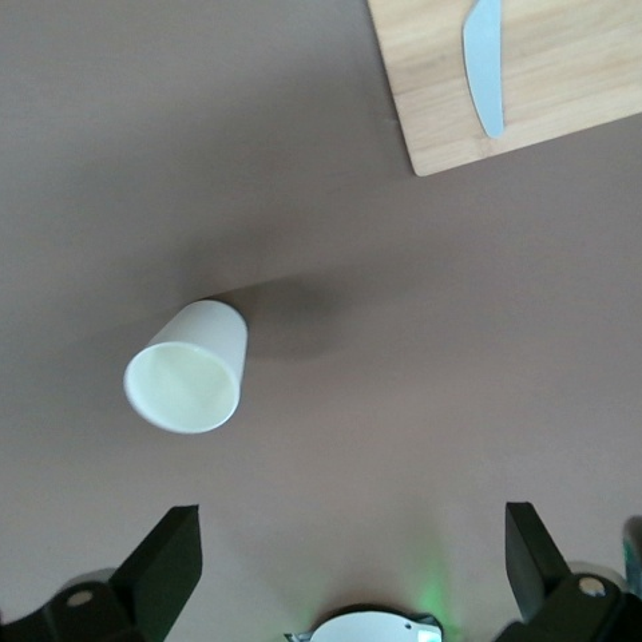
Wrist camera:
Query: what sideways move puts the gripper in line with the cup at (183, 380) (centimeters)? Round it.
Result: left: 14 centimeters
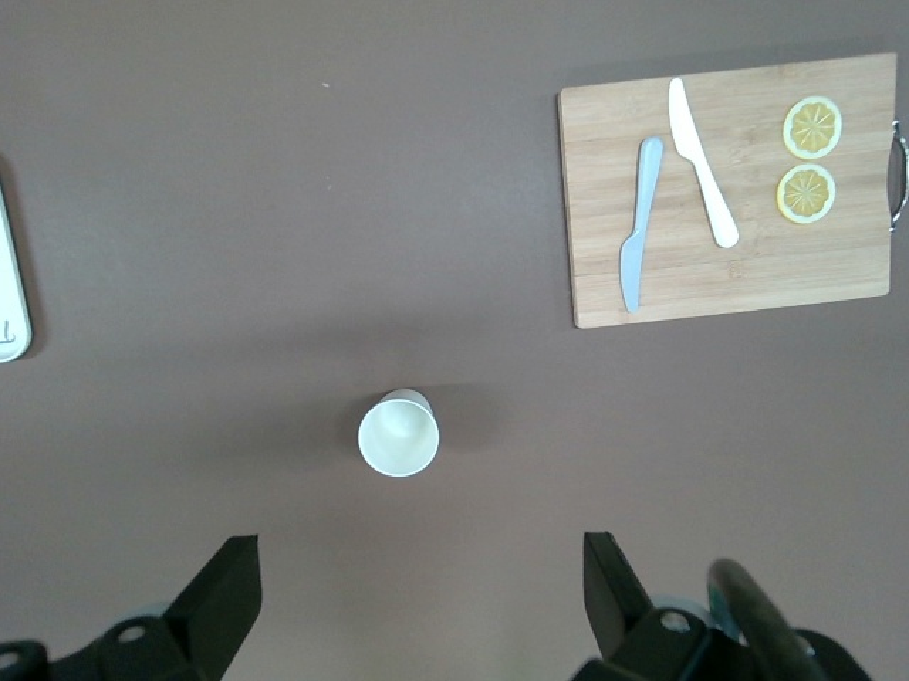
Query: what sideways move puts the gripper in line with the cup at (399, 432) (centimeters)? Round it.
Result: left: 5 centimeters
